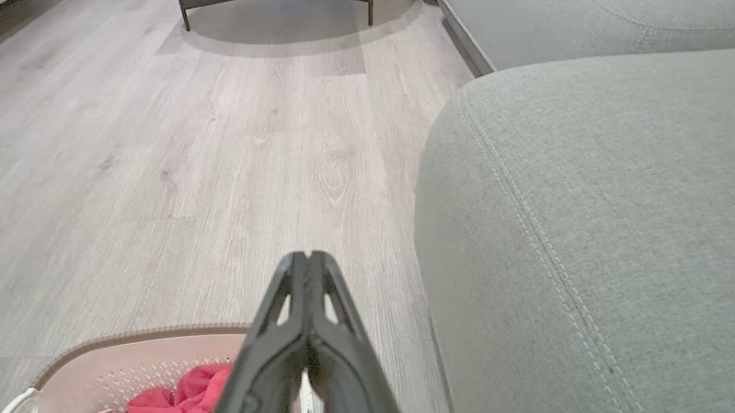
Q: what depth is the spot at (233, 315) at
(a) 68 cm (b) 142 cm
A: (a)
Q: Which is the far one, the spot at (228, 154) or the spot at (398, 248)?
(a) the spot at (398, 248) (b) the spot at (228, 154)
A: (b)
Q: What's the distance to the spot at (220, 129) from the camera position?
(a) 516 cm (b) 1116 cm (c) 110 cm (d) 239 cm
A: (c)
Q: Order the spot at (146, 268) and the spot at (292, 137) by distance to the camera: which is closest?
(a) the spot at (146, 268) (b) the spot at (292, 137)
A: (a)
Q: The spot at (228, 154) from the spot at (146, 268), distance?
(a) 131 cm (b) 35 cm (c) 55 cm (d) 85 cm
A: (b)
